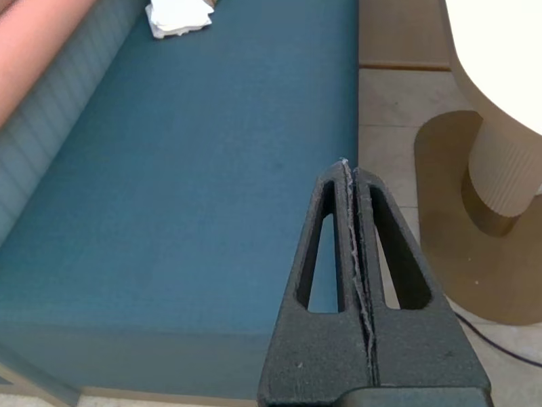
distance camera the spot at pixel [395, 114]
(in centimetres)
136.2
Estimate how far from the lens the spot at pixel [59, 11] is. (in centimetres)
68.0
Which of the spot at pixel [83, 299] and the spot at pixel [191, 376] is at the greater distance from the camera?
spot at pixel [191, 376]
